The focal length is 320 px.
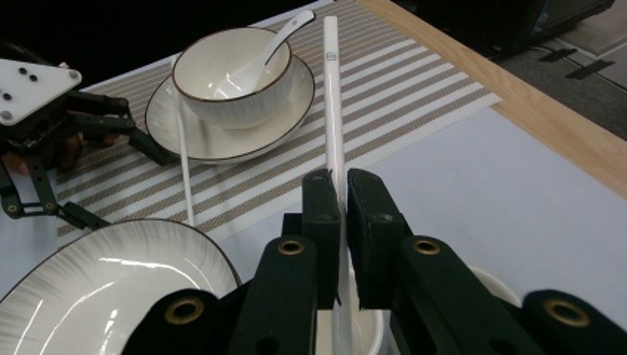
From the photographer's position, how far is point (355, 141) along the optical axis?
32.3 centimetres

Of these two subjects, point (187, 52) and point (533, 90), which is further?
point (533, 90)

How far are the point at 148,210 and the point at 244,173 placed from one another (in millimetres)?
95

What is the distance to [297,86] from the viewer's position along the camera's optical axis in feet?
1.156

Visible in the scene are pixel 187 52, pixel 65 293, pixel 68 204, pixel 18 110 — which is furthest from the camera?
pixel 187 52

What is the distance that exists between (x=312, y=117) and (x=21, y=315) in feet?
0.947

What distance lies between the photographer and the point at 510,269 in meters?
0.235

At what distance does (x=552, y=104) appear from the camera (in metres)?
0.358

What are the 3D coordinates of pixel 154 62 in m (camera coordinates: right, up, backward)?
(-0.222, 0.161, -0.449)

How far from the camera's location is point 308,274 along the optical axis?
0.206 ft

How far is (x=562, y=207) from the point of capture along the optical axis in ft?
0.854

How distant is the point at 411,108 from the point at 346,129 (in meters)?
0.075

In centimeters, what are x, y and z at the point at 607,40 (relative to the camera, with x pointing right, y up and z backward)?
(130.0, 60.3, -141.3)

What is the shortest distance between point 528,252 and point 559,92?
1.362 m

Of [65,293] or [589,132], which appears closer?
[65,293]

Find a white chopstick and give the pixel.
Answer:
(331, 95)

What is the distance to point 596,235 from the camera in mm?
244

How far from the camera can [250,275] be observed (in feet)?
0.825
